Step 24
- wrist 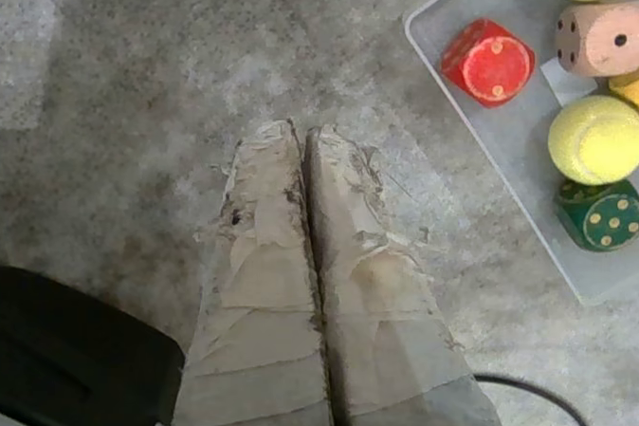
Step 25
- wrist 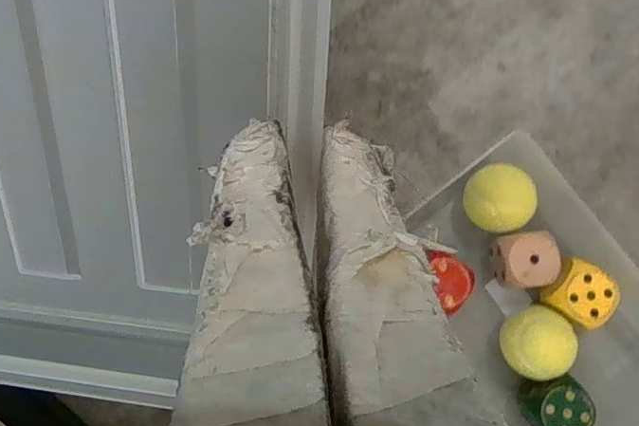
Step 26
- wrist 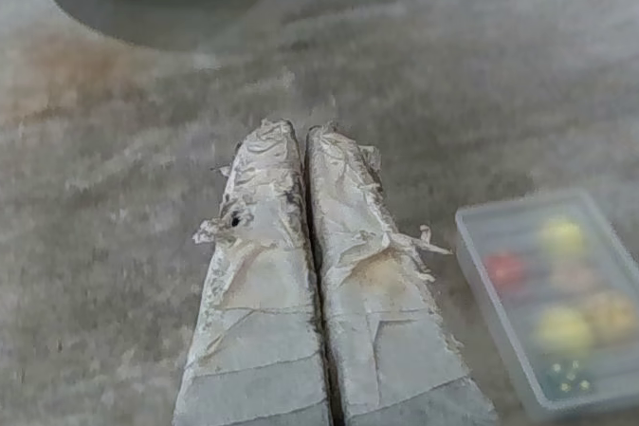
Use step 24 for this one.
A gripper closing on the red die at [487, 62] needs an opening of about 2.3 in.
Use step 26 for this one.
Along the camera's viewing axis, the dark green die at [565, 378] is 26.7 in out.
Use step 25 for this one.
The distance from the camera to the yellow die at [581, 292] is 21.4 in.
